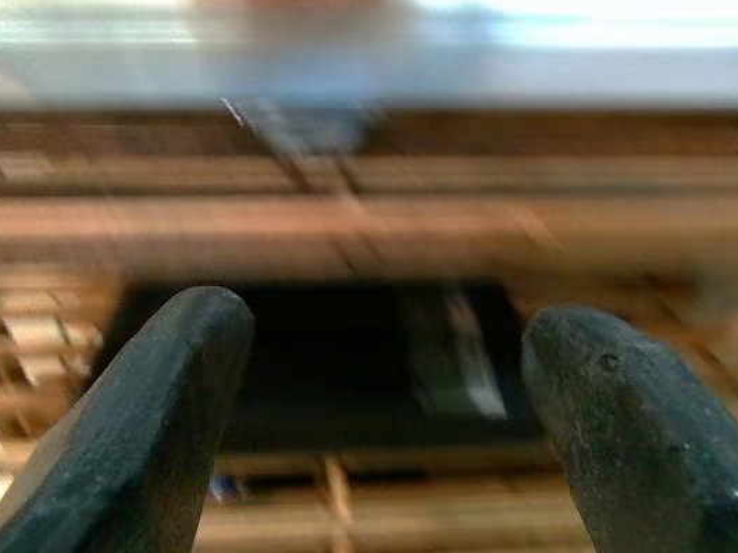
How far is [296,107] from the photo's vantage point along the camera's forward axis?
195mm

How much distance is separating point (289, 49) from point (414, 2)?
0.04 metres

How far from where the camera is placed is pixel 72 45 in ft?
0.56

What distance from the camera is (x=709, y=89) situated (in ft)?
0.69

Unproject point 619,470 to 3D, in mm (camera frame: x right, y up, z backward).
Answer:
(32, -25, -73)

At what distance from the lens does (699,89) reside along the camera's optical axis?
0.691 feet

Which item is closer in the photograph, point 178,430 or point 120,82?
point 178,430

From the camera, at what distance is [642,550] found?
7.0 cm

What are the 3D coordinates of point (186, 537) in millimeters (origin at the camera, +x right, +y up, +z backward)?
(-24, -34, -72)

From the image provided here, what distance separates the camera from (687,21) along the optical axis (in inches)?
7.76

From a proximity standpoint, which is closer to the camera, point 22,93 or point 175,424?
point 175,424

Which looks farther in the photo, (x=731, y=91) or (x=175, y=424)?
(x=731, y=91)

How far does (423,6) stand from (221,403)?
0.496 feet

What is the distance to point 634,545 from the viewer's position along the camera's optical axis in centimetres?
7.2

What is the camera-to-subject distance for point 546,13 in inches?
7.53

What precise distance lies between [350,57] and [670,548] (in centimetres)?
16.6

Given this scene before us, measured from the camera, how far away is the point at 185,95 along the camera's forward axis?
187 mm

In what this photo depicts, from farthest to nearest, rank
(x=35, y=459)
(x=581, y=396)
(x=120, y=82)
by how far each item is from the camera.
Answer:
(x=120, y=82), (x=581, y=396), (x=35, y=459)

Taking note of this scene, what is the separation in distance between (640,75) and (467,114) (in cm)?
6.4

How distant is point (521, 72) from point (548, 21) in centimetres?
1.8

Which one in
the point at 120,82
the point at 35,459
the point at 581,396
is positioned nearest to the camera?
the point at 35,459

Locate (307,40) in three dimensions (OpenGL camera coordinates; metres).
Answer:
(-0.020, 0.077, -0.179)

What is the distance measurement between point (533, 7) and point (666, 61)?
0.182 ft
